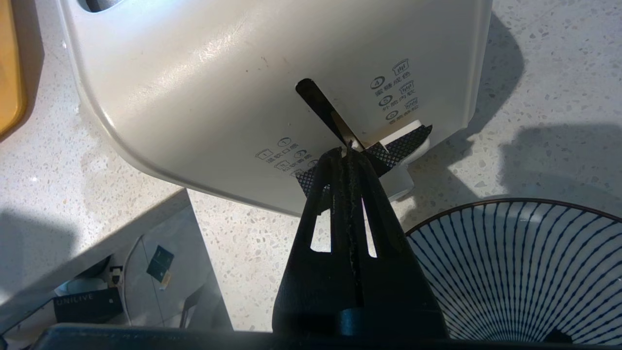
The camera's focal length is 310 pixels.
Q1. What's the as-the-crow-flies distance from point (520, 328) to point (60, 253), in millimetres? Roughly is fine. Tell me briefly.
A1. About 412 millimeters, straight-line.

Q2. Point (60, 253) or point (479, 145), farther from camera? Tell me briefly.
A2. That would be point (60, 253).

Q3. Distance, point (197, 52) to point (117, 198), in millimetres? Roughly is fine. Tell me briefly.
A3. About 285 millimeters.

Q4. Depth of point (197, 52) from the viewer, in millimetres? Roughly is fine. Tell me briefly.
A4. Around 81 millimeters.

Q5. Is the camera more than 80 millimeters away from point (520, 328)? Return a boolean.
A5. true

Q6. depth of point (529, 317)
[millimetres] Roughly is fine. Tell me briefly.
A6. The camera is 176 millimeters from point (529, 317).

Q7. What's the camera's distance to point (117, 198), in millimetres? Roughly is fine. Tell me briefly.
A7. The camera is 307 millimeters from point (117, 198).

